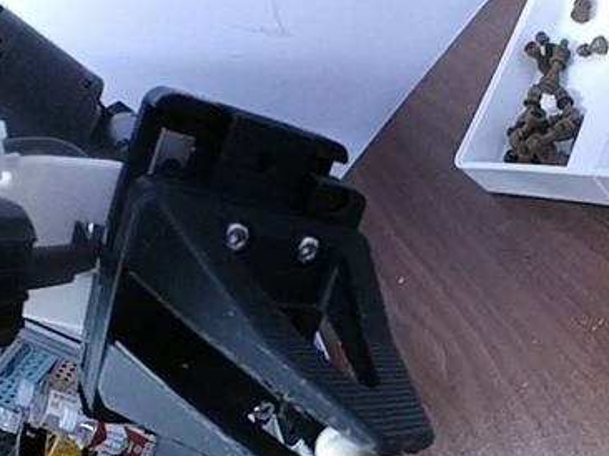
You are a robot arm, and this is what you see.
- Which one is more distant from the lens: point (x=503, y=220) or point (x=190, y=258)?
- Point (x=503, y=220) is the more distant one.
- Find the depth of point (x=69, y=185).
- Depth: 146 mm.
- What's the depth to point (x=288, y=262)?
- Its depth is about 144 mm.
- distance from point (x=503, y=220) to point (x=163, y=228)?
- They're about 354 mm apart.
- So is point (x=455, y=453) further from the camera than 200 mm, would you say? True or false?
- true
